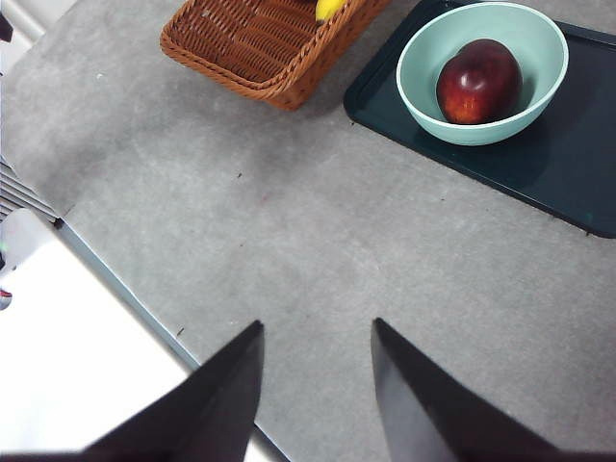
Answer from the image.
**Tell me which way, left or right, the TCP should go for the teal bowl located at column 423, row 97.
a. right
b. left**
a.

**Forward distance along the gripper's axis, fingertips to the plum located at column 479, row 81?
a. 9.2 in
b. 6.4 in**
a.

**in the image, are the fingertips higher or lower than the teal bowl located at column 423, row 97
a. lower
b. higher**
a.

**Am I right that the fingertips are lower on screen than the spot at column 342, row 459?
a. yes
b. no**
b.

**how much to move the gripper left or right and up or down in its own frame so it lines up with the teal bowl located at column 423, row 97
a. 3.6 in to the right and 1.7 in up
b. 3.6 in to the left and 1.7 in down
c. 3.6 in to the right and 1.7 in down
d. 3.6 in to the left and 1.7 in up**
a.

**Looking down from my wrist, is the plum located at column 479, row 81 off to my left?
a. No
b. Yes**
a.

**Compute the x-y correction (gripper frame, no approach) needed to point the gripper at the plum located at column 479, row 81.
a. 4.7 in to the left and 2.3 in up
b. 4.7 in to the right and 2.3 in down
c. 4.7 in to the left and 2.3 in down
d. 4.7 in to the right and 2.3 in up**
d.

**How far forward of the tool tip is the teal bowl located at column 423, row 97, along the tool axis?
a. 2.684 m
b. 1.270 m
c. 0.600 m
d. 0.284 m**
d.

